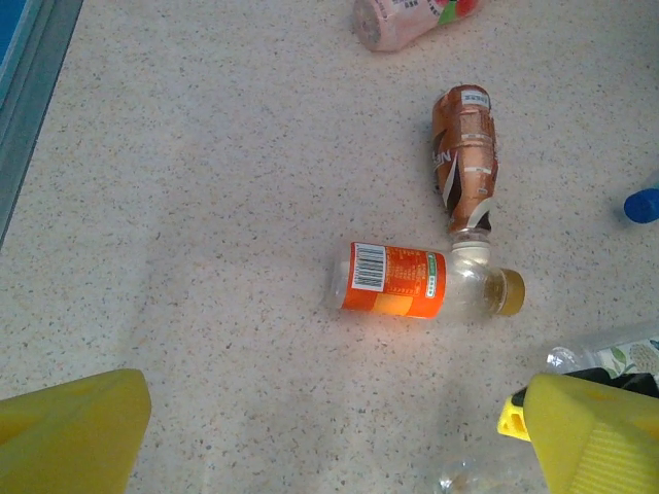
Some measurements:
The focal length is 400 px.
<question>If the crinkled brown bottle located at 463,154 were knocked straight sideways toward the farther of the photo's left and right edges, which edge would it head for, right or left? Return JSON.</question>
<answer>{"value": "left"}</answer>
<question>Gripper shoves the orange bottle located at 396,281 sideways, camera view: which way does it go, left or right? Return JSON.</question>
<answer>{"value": "right"}</answer>
